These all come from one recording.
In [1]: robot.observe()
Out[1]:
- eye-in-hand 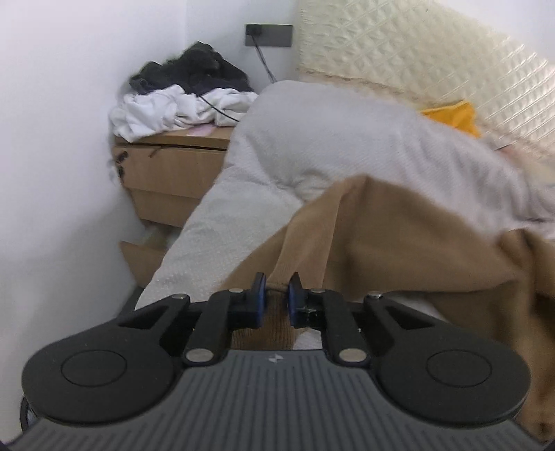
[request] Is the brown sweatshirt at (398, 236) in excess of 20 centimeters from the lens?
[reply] yep
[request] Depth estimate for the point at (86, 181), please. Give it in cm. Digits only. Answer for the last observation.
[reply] 65.3
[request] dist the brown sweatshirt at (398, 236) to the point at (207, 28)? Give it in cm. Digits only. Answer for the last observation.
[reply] 106.7
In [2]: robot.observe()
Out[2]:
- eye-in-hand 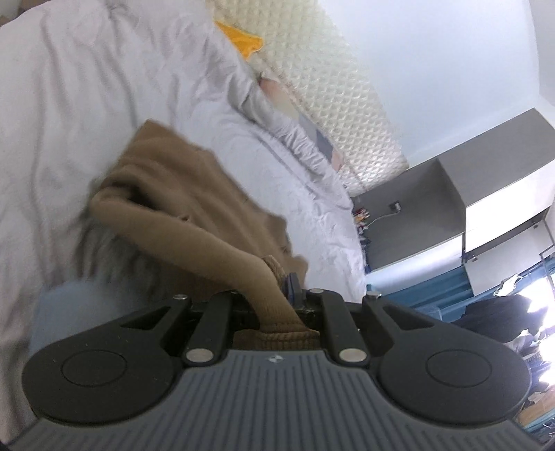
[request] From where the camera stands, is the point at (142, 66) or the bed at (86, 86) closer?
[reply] bed at (86, 86)
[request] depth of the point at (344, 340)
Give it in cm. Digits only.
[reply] 6.8
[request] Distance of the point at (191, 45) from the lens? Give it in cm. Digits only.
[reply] 70.4
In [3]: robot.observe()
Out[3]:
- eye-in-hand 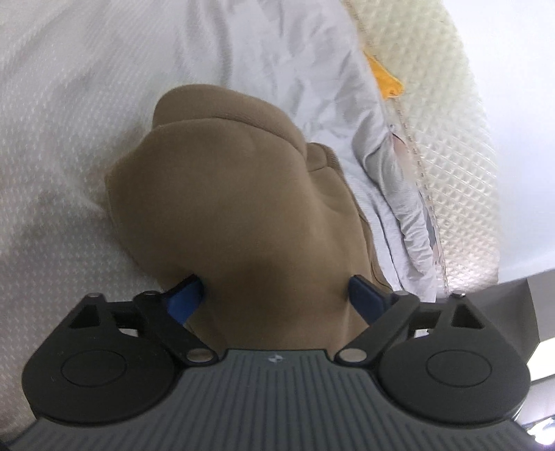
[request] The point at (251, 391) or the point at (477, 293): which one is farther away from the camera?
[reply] point at (477, 293)
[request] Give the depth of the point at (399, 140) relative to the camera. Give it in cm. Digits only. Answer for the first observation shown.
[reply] 48.1
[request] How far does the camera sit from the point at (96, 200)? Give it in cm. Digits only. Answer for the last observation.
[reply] 15.7
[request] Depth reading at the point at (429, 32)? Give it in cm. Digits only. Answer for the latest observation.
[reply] 65.2
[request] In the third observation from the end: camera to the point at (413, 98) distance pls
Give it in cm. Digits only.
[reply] 69.4
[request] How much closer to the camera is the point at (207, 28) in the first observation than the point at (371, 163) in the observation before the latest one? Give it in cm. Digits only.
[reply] 80.0
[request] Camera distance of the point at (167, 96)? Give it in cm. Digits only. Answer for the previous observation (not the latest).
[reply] 60.4
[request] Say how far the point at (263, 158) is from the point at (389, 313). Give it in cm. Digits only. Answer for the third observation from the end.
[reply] 44.4
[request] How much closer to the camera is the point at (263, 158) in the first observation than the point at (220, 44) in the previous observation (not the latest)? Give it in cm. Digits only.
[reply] 27.8
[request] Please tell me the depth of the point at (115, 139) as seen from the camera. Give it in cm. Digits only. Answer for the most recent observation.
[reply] 17.3
